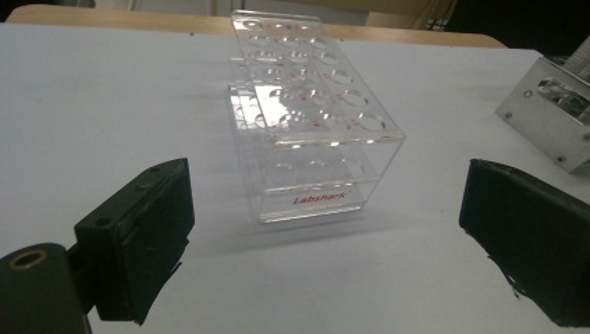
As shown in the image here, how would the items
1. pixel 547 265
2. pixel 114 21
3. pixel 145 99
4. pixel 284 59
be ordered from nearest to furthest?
pixel 547 265 < pixel 284 59 < pixel 145 99 < pixel 114 21

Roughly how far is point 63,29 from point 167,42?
0.337 feet

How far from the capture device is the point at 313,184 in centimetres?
18.3

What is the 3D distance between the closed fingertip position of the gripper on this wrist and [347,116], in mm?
77

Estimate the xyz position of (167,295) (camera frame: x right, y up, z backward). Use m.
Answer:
(-0.067, -0.068, -0.158)

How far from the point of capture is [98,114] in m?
0.239

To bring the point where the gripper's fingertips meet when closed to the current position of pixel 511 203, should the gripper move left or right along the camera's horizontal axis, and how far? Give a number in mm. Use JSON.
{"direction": "right", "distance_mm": 49}

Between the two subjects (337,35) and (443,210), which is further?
(337,35)

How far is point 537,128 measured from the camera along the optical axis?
32.2cm

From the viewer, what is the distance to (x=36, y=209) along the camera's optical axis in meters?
0.177

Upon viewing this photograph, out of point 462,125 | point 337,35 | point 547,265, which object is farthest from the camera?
point 337,35

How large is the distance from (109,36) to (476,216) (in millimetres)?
374

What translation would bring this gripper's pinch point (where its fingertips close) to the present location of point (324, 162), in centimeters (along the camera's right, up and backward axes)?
(0.7, 0.5, -6.1)

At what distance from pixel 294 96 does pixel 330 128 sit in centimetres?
3.3

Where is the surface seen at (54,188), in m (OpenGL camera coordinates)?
(-0.151, -0.013, -0.188)

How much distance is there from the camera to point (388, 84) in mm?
361

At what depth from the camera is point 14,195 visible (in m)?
0.180

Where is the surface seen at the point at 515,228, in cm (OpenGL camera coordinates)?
(5.9, -1.7, -8.0)

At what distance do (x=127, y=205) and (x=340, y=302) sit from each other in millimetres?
143

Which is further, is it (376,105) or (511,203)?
(376,105)

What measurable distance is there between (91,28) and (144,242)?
14.17 inches

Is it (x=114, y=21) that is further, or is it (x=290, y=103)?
(x=114, y=21)

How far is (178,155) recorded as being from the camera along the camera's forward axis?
0.742ft

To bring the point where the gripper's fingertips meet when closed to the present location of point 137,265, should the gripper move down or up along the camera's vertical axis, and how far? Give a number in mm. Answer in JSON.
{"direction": "down", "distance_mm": 19}

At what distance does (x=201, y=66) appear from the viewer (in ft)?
1.026

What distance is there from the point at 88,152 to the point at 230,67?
0.165 meters

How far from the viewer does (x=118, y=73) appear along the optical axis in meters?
0.280
